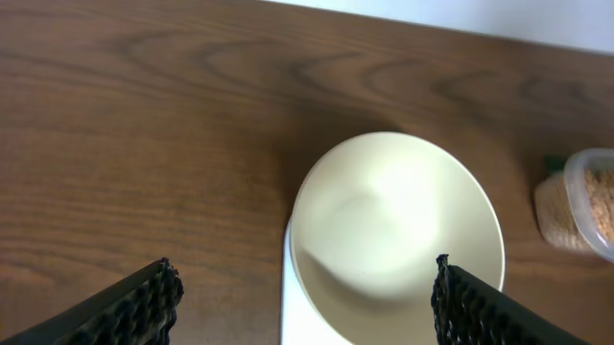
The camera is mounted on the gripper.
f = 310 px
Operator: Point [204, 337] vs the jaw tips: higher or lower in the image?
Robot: In the image, point [204, 337] appears lower than the jaw tips.
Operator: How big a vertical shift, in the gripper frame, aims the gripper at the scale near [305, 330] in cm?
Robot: About 16.9 centimeters down.
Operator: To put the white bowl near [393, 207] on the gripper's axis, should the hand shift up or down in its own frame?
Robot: You'd move down.
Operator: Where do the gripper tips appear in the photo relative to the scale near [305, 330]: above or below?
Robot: In the photo, the gripper tips are above the scale near [305, 330].
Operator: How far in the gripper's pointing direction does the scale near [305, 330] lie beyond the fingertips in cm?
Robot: It's 11.1 centimeters.
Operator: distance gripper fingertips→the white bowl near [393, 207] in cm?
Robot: Approximately 22.3 centimeters.
